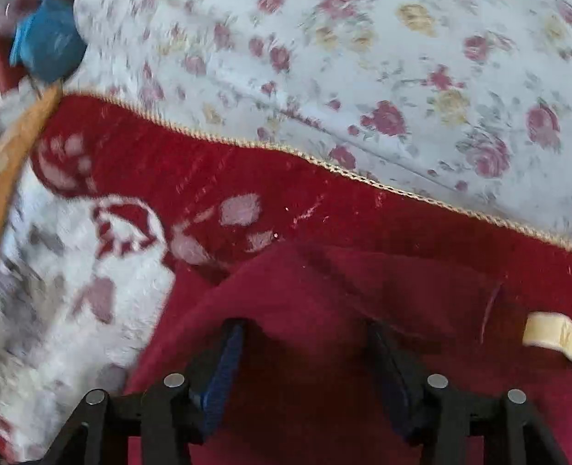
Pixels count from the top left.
Tell me how far into the scene the spot at x=246, y=143 sits, measured from the camera. About 10.1 in
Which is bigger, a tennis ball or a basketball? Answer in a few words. A basketball.
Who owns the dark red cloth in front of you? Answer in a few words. Can't tell from the photo.
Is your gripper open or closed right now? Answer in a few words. It's open.
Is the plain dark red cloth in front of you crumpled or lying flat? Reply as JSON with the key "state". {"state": "crumpled"}
